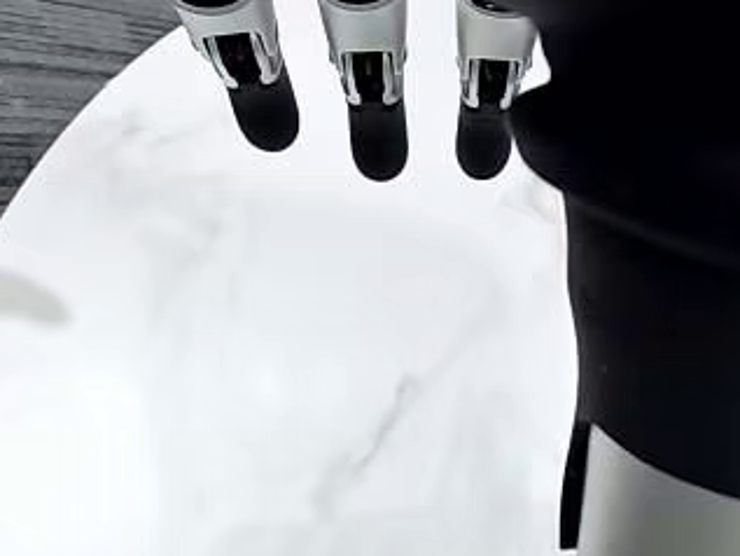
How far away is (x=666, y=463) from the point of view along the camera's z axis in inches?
2.34

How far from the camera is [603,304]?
0.06m

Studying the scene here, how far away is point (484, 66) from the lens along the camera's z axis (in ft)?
0.52

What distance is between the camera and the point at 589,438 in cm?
7.2

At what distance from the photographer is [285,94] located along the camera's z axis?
0.19 m

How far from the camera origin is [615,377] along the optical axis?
0.06 meters

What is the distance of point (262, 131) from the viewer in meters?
0.20

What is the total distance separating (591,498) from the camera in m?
0.07

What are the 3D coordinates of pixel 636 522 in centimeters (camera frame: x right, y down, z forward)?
(2.5, 2.4, 6.4)

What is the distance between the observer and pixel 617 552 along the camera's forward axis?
6.8 cm
